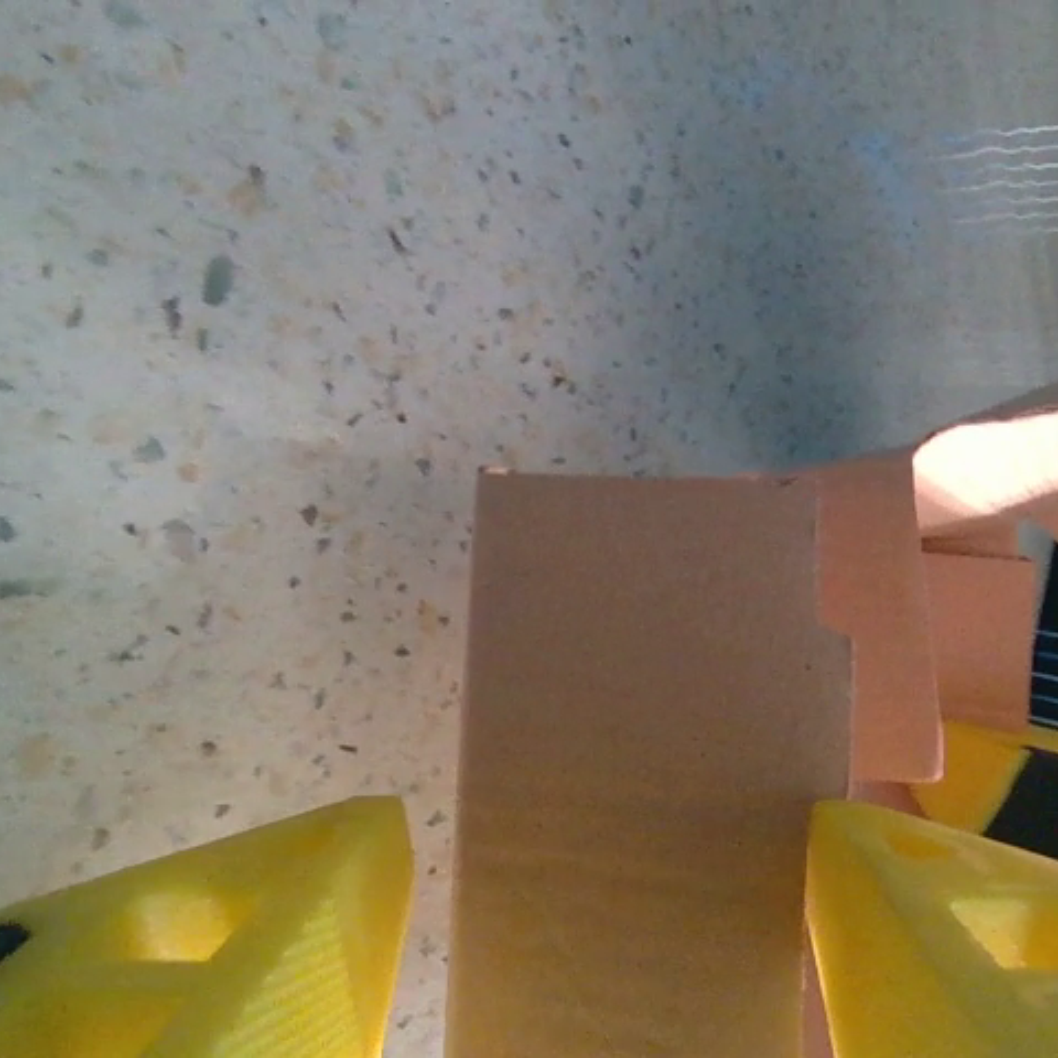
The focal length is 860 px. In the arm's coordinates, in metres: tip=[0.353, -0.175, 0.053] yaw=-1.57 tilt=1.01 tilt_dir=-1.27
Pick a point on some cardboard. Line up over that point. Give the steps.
Cardboard: at (655, 710)
Spot straight below the gripper: (606, 843)
Gap right in the image ≈ 0.004 m
Gap up in the image ≈ 0.016 m
Image right, in the arm's axes = (cos(yaw), sin(yaw)) = (cos(-1.57), sin(-1.57)) = (0.001, -1.000)
Image up, in the arm's axes = (-sin(yaw), cos(yaw)) = (1.000, 0.001)
Move = gap right × image right + gap up × image up = 0.004 × (0.001, -1.000) + 0.016 × (1.000, 0.001) = (0.016, -0.004) m
Target = tip + move = (0.353, -0.175) + (0.016, -0.004) = (0.369, -0.179) m
Distance to move = √(0.016² + (-0.004)²) = 0.016 m
Already lined up (within 0.02 m)? 0.016 < 0.02, so yes
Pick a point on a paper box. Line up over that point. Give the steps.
Paper box: at (706, 660)
Spot straight below the gripper: (606, 843)
Gap right in the image ≈ 0.008 m
Gap up in the image ≈ 0.021 m
Image right, in the arm's axes = (cos(yaw), sin(yaw)) = (cos(-1.57), sin(-1.57)) = (0.001, -1.000)
Image up, in the arm's axes = (-sin(yaw), cos(yaw)) = (1.000, 0.001)
Move = gap right × image right + gap up × image up = 0.008 × (0.001, -1.000) + 0.021 × (1.000, 0.001) = (0.021, -0.008) m
Target = tip + move = (0.353, -0.175) + (0.021, -0.008) = (0.374, -0.183) m
Distance to move = √(0.021² + (-0.008)²) = 0.022 m
Already lined up (within 0.02 m)? 0.022 ≥ 0.02, so no
